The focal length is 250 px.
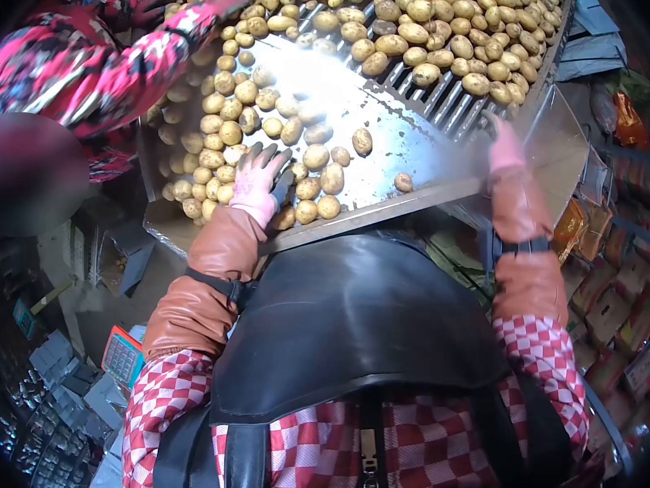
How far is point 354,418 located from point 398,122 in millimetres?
496

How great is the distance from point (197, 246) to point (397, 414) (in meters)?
0.347

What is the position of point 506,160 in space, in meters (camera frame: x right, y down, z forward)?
(0.307, -0.143, 0.323)

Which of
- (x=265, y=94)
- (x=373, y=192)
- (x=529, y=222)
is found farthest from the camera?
(x=373, y=192)

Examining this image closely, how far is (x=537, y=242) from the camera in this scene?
10.53 inches

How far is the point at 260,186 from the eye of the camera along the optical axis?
0.390m

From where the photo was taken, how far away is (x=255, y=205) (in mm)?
388

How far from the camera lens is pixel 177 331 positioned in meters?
0.263

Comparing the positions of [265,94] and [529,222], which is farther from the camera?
[265,94]

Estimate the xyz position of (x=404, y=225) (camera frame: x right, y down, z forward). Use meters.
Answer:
(0.450, -0.104, 1.368)

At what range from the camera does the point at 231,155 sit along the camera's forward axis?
18.17 inches

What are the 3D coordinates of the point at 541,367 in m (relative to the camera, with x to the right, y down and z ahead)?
(0.212, 0.122, 0.152)

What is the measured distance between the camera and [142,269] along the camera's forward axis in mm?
1442

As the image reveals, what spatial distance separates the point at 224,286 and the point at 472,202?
91.5cm

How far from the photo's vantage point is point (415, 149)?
0.468 meters

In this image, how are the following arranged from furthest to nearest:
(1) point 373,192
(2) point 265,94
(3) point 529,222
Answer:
(1) point 373,192 → (2) point 265,94 → (3) point 529,222

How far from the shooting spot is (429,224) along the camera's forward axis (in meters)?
1.312

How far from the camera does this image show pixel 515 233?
285mm

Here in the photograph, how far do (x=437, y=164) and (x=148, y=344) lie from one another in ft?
1.968

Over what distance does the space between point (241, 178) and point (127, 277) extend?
5.257 feet

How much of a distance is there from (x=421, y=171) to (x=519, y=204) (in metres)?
0.238
